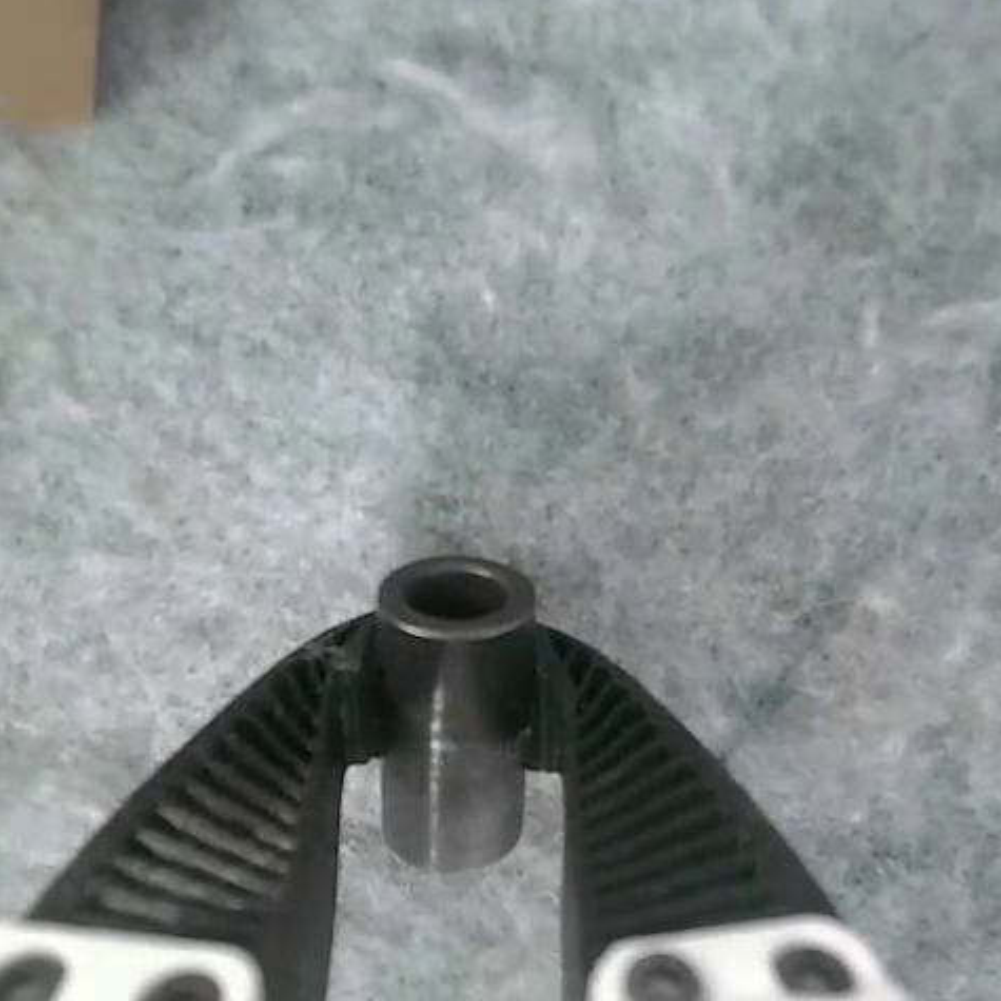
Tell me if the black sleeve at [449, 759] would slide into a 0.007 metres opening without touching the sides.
nope

